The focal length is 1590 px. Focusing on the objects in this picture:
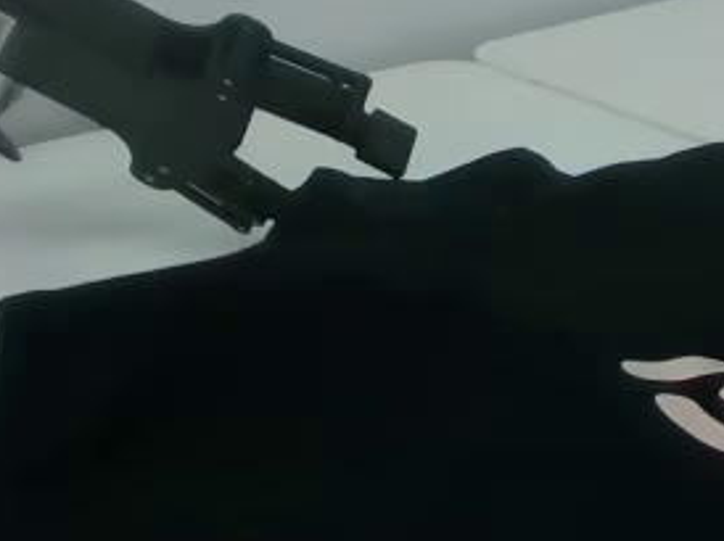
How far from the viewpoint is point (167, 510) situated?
43.1 centimetres

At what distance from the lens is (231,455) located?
45.8 centimetres

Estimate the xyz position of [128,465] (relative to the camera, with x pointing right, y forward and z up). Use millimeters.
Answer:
(-66, 455, -55)

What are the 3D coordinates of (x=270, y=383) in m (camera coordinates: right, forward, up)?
(-0.028, 0.495, -0.035)

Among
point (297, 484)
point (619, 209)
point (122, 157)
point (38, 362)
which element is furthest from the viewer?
point (122, 157)

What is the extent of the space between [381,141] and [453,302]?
0.311ft

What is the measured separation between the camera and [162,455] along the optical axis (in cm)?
46.1

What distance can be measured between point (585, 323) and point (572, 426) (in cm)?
6.3

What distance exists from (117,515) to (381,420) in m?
0.09

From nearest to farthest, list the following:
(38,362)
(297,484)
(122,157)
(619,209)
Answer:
(297,484), (38,362), (619,209), (122,157)

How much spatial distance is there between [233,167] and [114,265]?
0.222 ft

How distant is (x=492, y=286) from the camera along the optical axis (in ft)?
1.77

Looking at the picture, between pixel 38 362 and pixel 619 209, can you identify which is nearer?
pixel 38 362

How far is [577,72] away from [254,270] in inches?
12.42

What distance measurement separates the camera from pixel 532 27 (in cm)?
91.9

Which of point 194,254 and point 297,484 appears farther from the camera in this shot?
point 194,254

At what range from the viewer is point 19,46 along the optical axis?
54.7cm

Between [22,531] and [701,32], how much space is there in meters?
0.56

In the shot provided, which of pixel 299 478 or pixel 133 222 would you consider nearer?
pixel 299 478

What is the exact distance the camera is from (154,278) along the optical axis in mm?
566

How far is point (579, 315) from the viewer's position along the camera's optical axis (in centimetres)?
52.1

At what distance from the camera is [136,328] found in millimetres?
524

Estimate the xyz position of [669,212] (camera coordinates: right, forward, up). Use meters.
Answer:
(0.115, 0.597, 0.022)
